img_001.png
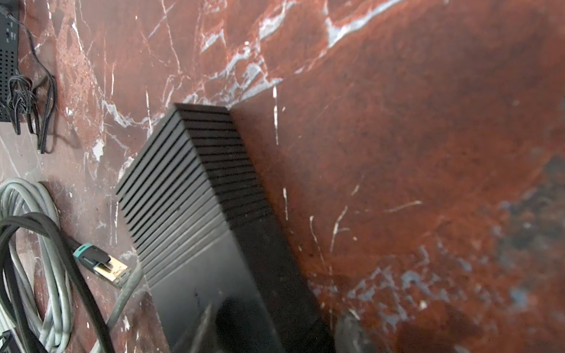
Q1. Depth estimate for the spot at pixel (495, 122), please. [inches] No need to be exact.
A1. approx. 3 inches

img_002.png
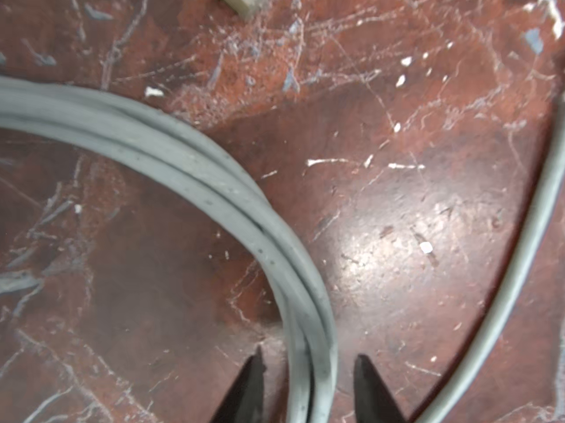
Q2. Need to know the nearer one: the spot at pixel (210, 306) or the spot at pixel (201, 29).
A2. the spot at pixel (201, 29)

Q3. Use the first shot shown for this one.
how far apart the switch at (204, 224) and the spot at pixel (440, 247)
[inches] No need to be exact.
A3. approx. 3 inches

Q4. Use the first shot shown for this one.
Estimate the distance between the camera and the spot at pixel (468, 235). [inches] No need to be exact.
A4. approx. 3 inches

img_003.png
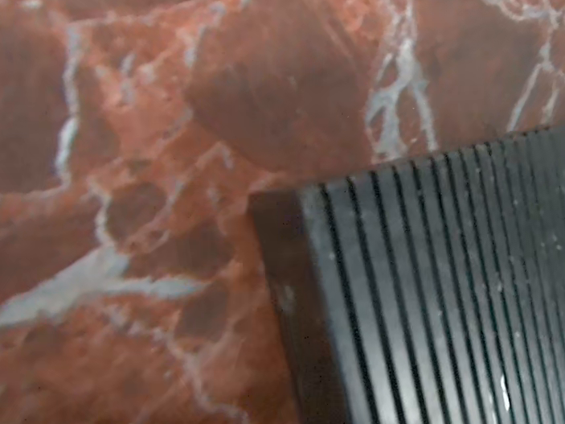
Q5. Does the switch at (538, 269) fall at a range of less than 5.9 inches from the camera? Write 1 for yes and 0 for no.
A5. 1

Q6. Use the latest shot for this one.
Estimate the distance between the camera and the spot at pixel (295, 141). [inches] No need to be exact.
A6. approx. 4 inches

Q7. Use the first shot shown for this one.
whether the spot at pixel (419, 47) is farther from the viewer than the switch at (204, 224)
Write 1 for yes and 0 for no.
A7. 0

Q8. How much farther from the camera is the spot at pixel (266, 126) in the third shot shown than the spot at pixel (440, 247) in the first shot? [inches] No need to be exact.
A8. 1 inch

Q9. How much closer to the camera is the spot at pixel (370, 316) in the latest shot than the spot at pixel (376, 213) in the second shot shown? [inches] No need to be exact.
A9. 1 inch

